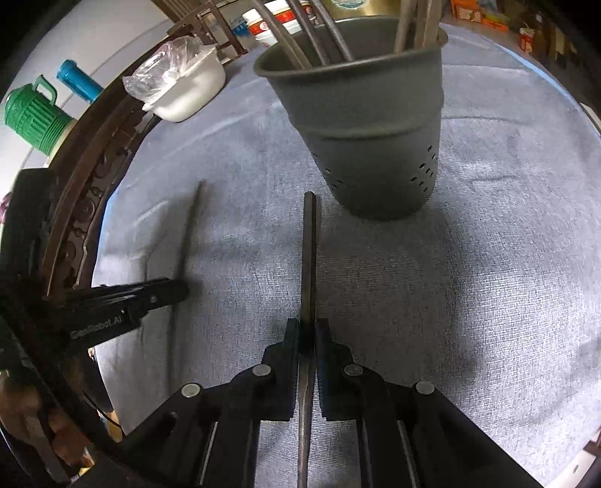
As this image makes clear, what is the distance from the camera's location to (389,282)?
12.2cm

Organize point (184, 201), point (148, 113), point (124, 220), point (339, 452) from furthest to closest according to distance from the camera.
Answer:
1. point (148, 113)
2. point (124, 220)
3. point (184, 201)
4. point (339, 452)

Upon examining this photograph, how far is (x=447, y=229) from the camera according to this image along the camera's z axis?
0.12 metres

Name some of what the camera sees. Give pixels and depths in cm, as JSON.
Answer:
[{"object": "cloth-covered counter", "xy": [488, 263], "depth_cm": 10.1}, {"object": "holder", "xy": [361, 124], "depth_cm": 6.9}]

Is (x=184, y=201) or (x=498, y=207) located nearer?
(x=498, y=207)

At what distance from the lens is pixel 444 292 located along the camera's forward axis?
4.26 inches

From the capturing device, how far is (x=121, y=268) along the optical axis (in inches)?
9.85

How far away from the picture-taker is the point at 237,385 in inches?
2.78

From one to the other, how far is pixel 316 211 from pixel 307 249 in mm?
29

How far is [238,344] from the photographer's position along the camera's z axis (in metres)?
0.15

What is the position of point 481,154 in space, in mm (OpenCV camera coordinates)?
(131, -82, 118)

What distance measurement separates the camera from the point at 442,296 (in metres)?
0.11

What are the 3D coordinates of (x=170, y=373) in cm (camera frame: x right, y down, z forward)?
(-11.9, 9.6, 16.3)

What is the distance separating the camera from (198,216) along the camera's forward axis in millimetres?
205

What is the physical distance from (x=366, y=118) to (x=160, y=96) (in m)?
0.40

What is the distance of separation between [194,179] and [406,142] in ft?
0.77

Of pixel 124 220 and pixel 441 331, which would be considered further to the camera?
pixel 124 220

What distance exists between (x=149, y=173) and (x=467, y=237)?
0.44m
